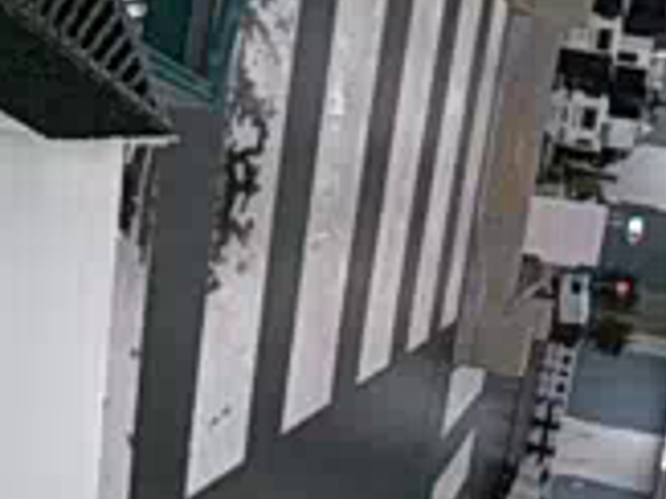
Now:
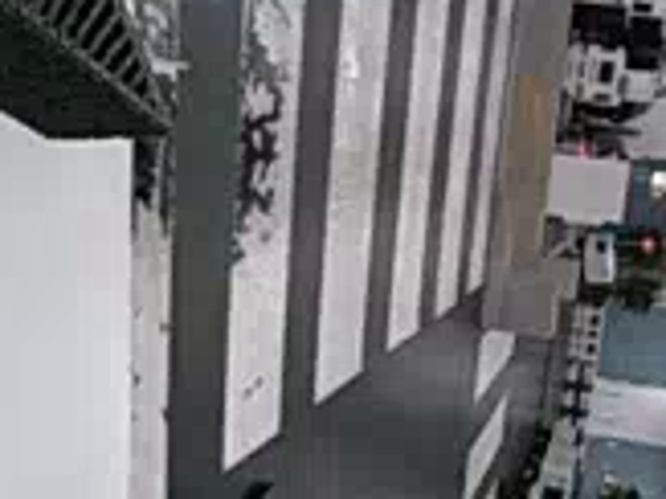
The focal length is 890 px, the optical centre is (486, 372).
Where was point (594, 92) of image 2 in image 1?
[576, 136]
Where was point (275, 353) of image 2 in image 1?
[245, 382]
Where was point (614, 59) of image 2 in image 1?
[598, 105]
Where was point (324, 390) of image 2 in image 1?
[291, 420]
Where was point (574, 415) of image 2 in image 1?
[540, 452]
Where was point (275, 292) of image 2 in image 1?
[249, 321]
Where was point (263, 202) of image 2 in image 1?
[241, 233]
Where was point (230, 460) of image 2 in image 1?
[193, 487]
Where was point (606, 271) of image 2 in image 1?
[580, 312]
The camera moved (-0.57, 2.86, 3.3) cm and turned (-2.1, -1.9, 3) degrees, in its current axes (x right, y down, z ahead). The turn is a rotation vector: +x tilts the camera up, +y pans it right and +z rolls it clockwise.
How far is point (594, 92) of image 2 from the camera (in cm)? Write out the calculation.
In image 1: (576, 136)
Lens distortion: small
With the camera's turn undone = (576, 136) rotated by (2.1, 1.9, -3) degrees = (593, 95)
Disparity in y = 95 - 92 = 3 px, too small to triangulate
Estimated depth ~ 886.6 cm
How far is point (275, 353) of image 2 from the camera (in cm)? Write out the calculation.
In image 1: (245, 382)
Lens distortion: small
With the camera's turn undone = (245, 382) rotated by (2.1, 1.9, -3) degrees = (276, 361)
Disparity in y = 361 - 353 = 8 px, too small to triangulate
Estimated depth ~ 289.4 cm
